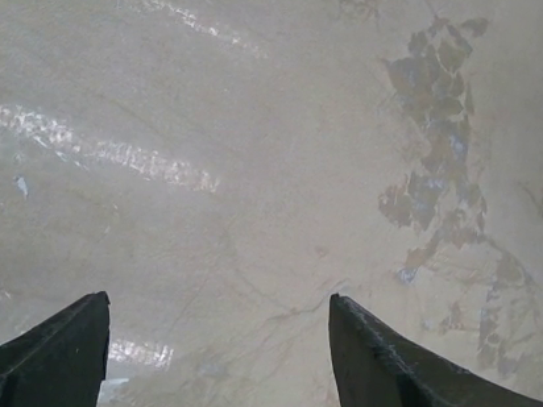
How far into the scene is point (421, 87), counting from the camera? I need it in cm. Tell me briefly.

Point (421, 87) lies at roughly 35 centimeters from the camera.

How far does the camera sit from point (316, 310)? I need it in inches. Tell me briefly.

Measured from the camera, point (316, 310) is 12 inches away.

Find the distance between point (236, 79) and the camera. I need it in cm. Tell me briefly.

The range from the camera to point (236, 79) is 26 centimeters.

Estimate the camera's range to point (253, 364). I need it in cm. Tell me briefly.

Point (253, 364) sits 29 centimeters from the camera.

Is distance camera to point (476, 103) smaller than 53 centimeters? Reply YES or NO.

YES.

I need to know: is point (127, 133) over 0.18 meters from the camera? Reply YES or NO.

YES.

